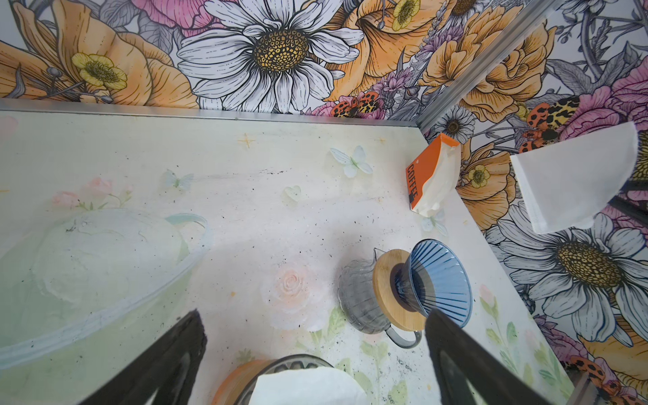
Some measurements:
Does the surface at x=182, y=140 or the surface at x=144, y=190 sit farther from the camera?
the surface at x=182, y=140
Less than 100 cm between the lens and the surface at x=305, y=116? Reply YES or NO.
YES
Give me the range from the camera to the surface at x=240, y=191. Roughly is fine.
40 cm
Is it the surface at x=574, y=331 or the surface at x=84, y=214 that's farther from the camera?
the surface at x=574, y=331
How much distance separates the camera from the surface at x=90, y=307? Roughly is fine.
26 cm
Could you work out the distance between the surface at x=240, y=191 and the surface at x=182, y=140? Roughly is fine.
13 cm
